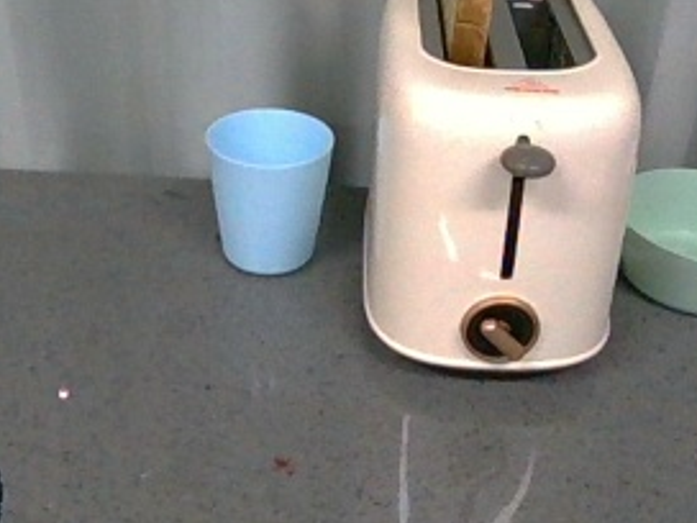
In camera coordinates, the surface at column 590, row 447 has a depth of 20.7 inches.
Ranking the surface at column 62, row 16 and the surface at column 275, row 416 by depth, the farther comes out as the surface at column 62, row 16.
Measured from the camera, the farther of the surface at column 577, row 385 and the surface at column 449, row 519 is the surface at column 577, row 385.
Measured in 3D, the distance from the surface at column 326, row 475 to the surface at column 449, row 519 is 2.5 inches.
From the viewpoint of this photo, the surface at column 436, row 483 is 19.6 inches away.
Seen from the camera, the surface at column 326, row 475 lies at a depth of 19.7 inches.
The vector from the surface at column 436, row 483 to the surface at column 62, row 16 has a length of 16.6 inches.
